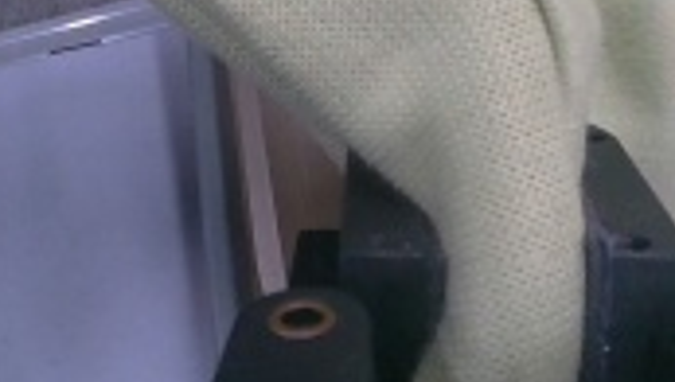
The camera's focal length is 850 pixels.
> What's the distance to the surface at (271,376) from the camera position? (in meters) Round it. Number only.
0.07
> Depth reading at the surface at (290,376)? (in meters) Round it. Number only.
0.07
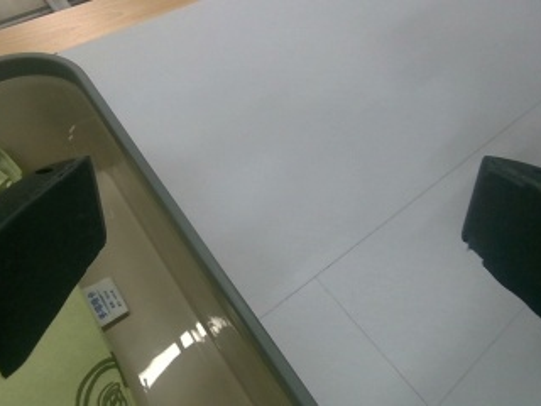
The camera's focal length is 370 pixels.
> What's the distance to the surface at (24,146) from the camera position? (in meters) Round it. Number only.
0.22
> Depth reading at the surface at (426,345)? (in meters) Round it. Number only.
0.21
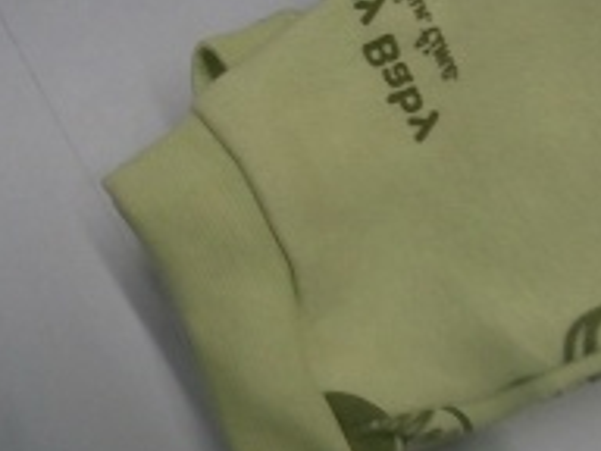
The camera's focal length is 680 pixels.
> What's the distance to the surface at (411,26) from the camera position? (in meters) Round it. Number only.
0.14
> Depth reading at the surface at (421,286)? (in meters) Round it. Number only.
0.13
